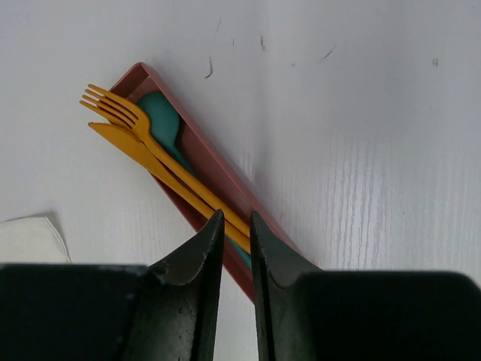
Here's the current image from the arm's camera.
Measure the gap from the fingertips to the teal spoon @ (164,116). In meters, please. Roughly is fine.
0.10
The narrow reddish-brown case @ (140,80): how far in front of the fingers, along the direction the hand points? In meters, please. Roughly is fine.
0.12
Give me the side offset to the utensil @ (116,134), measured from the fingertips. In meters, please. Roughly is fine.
0.09 to the left
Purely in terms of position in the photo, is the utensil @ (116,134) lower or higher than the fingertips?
higher
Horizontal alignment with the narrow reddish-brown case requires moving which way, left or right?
left
